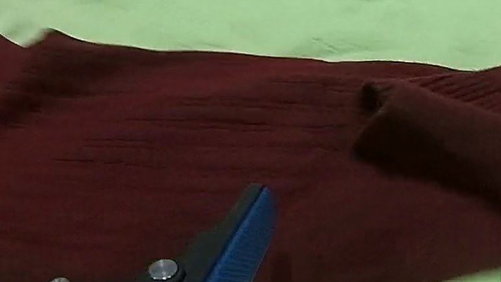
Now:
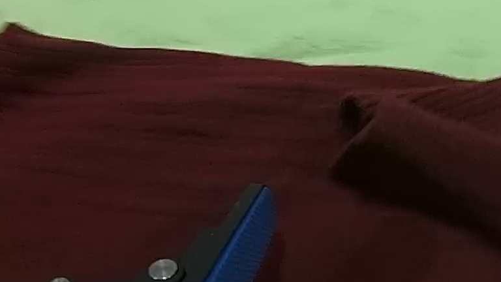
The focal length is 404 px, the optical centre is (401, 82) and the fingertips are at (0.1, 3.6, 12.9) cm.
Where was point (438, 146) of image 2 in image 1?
[445, 121]
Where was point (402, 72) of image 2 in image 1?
[411, 65]
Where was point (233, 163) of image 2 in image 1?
[264, 146]
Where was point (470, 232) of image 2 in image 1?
[477, 197]
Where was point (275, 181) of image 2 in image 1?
[300, 161]
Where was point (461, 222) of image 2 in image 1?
[469, 189]
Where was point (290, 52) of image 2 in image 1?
[310, 51]
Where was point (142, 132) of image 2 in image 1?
[181, 122]
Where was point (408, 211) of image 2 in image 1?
[420, 181]
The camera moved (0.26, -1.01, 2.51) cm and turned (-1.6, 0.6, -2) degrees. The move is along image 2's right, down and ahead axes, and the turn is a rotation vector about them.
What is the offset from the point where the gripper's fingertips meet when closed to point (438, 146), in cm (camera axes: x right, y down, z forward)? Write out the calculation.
Match in image 1: (445, 121)
Lens distortion: small
With the camera's turn undone = (445, 121) rotated by (1.6, -0.6, 2) degrees = (439, 111)
Shift in y = 111 - 146 = -35 px
Pixels from centre = 111 - 82 = 29 px
Depth = (focal length * move down - pixels from centre * move ahead) / shift = (404 * (-1.01) - 29 * 2.51) / (-35) = (-408.04 - 72.79) / (-35) = -480.83 / (-35) = 13.7 cm
Right of the camera = (x - centre x) * depth / focal length = (438 - 401) * 13.7 / 404 = 1.3 cm
Down from the camera = (y - centre y) * depth / focal length = (146 - 82) * 13.7 / 404 = 2.2 cm
Offset = (right, down, depth) - fingertips = (1.3, 2.2, 13.7) - (0.1, 3.6, 12.9) = (1.2, -1.4, 0.8) cm
Between the fingers? maybe
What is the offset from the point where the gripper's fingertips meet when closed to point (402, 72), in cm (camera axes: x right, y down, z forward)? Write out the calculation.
Match in image 1: (411, 65)
Lens distortion: small
With the camera's turn undone = (411, 65) rotated by (1.6, -0.6, 2) degrees = (408, 54)
Shift in y = 54 - 72 = -18 px
Pixels from centre = 54 - 82 = -28 px
Depth = (focal length * move down - pixels from centre * move ahead) / shift = (404 * (-1.01) - (-28) * 2.51) / (-18) = (-408.04 - (-70.28)) / (-18) = -337.76 / (-18) = 18.8 cm
Right of the camera = (x - centre x) * depth / focal length = (402 - 401) * 18.8 / 404 = 0.0 cm
Down from the camera = (y - centre y) * depth / focal length = (72 - 82) * 18.8 / 404 = -0.5 cm
Offset = (right, down, depth) - fingertips = (0.0, -0.5, 18.8) - (0.1, 3.6, 12.9) = (-0.1, -4.1, 5.9) cm
Between the fingers? no
